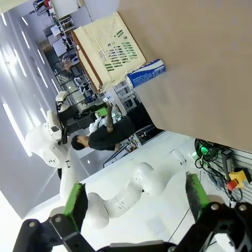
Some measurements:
Input: How wide is the blue can at <146, 73>, so I know how far to open the claw?
Output: Around 48 mm, I'd say.
Input: distance camera the blue can at <146, 73>
Output: Roughly 580 mm.
Input: How far away does the basket at <109, 49> sit from the point where this was shot?
Output: It's roughly 673 mm from the lens.
